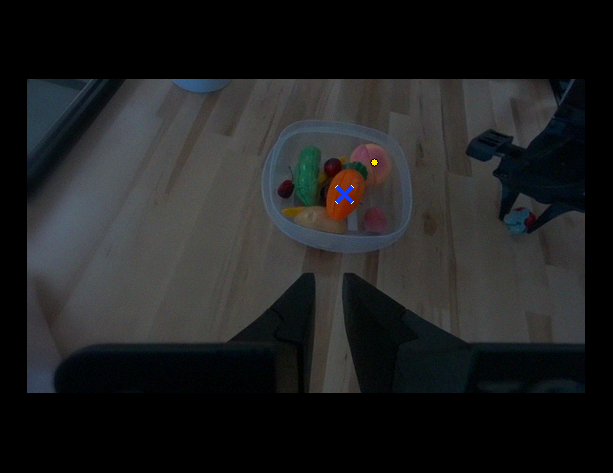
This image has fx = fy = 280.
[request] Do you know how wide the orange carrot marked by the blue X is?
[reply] Looks like 3.8 centimeters.
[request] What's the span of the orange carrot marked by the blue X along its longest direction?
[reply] About 5.9 centimeters, I think.
